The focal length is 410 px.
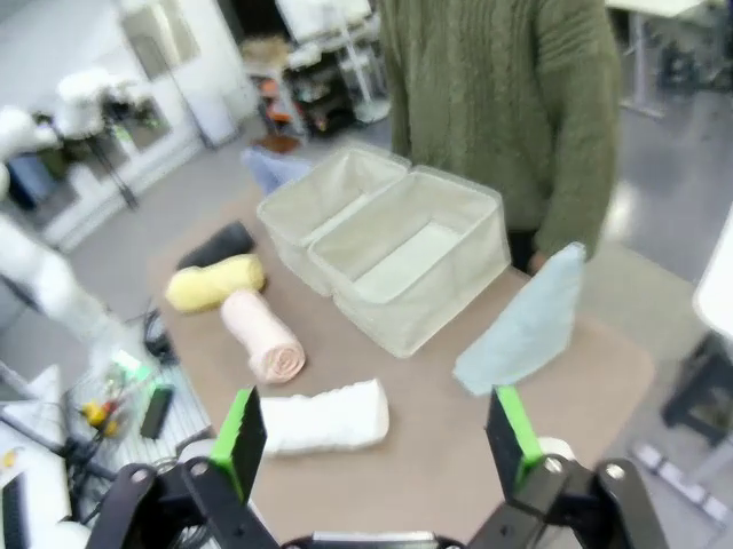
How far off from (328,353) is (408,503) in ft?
0.994

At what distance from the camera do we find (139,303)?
253.5 cm

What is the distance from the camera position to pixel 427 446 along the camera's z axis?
558mm

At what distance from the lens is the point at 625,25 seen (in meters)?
3.392

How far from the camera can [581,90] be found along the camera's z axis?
476mm

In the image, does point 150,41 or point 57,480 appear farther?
point 150,41

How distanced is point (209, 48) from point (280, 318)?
4.046 metres

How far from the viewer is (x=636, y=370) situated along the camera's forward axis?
1.720 feet

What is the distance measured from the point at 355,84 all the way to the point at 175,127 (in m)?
1.996

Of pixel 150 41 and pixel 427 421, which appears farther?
pixel 150 41

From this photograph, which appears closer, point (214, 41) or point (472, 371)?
point (472, 371)

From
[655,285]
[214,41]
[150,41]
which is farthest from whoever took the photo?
[214,41]

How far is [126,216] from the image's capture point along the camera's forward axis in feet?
11.824

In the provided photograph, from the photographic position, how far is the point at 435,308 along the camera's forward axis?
0.645m

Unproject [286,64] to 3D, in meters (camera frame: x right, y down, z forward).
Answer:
(-0.638, -1.757, 2.929)

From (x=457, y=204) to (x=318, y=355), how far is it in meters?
0.376

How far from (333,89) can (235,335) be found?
2.830 metres

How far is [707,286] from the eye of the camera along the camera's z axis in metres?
0.571

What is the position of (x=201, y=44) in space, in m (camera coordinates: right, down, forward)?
(-1.715, -2.497, 3.528)

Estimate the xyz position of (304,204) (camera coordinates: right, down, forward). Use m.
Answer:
(-0.145, -0.187, 0.929)

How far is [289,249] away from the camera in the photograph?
792 mm

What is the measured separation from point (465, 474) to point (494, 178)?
49.0 cm

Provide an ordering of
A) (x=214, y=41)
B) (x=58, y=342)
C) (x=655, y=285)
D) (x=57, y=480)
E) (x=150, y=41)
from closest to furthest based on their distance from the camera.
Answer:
(x=57, y=480), (x=655, y=285), (x=58, y=342), (x=150, y=41), (x=214, y=41)
